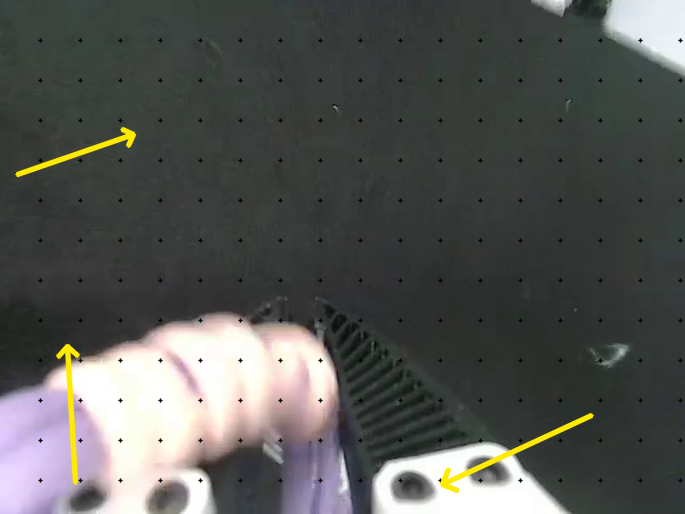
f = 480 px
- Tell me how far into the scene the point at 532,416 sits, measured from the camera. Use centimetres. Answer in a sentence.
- Its depth is about 24.6 cm.
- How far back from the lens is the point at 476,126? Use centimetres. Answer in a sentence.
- It's roughly 25.3 cm from the lens.
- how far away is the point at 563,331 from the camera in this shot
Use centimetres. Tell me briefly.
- Somewhere near 25.2 cm.
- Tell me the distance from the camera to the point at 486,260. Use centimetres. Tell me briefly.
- 24.8 cm from the camera.
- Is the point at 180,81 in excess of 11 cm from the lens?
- Yes
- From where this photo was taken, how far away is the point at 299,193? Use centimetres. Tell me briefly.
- Estimated at 23.7 cm.
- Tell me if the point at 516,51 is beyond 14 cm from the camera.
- Yes
